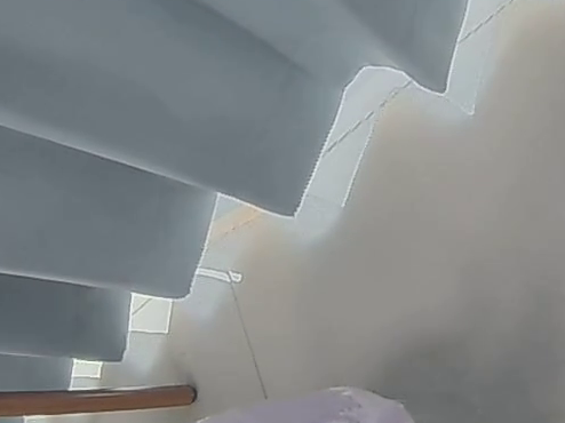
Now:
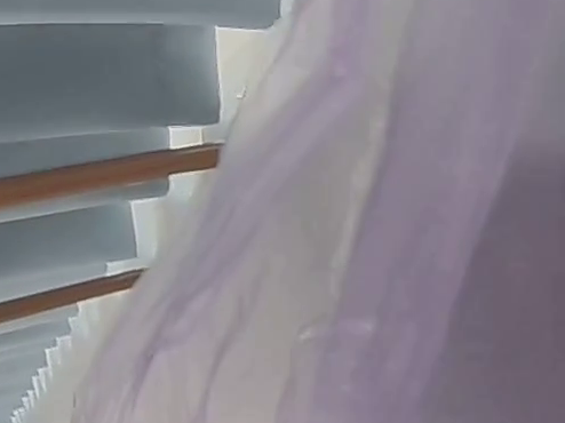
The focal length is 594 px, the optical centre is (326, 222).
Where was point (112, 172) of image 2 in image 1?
[28, 404]
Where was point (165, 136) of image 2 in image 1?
[70, 367]
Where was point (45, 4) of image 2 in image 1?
[2, 261]
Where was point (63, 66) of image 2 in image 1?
out of view
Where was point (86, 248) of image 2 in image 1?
out of view
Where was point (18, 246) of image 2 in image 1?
out of view
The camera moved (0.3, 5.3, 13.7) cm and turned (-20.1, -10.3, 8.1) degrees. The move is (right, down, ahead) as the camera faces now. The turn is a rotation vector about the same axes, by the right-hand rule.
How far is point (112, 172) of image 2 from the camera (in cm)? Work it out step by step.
In image 1: (28, 404)
Lens distortion: too large to triangulate
Depth by eye ≈ 50.1 cm
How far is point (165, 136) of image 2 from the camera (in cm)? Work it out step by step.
In image 1: (70, 367)
Lens distortion: too large to triangulate
Depth by eye ≈ 79.1 cm
